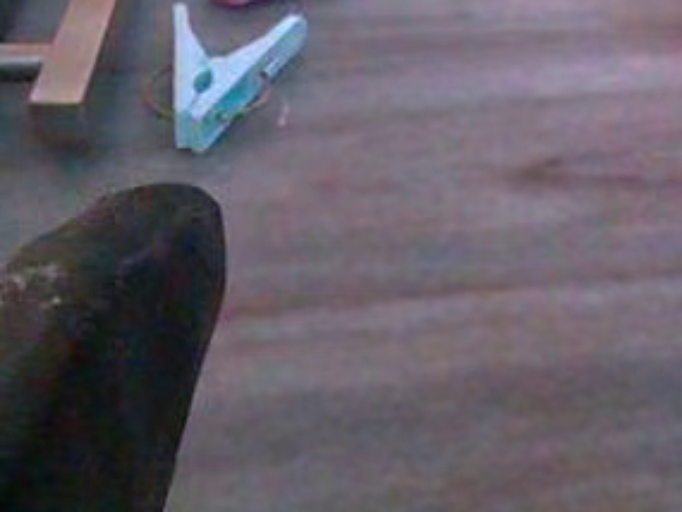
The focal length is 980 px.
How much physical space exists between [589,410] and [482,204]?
2.20 inches

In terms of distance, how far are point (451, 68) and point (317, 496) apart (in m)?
0.128

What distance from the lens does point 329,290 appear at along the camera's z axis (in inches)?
7.23

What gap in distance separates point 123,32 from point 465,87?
8.7 centimetres

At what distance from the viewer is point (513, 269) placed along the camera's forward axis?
189 mm

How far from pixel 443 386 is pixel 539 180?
0.206 feet

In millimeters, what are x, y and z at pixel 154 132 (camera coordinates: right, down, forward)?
(-40, -27, 220)

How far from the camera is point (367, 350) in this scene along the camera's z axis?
172 millimetres

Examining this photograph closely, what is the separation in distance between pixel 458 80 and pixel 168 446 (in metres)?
0.165

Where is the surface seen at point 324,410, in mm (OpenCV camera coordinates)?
(-2, 25, 163)

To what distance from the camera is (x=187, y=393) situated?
0.097 metres

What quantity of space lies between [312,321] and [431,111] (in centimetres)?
7.3

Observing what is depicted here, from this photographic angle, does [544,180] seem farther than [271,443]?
Yes

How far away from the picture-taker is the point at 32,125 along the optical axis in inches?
8.64

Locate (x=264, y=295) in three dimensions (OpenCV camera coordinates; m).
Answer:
(-0.013, 0.007, 0.183)

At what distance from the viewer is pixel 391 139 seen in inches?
8.65

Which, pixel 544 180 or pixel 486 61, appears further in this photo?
pixel 486 61

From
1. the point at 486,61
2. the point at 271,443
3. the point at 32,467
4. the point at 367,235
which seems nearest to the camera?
the point at 32,467

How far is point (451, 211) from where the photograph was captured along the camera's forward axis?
20.1 centimetres

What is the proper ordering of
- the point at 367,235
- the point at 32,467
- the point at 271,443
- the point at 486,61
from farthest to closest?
the point at 486,61, the point at 367,235, the point at 271,443, the point at 32,467

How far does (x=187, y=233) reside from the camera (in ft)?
0.307

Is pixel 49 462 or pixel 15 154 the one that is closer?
pixel 49 462

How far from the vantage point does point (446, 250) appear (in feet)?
0.630
